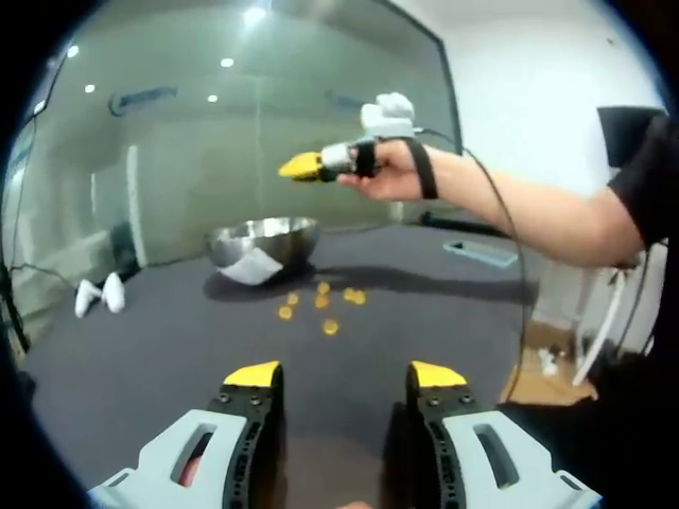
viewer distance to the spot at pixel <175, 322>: 225 mm
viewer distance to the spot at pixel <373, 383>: 150 mm
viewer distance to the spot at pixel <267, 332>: 219 mm
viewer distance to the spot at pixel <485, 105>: 1118 mm
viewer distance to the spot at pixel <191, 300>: 287 mm
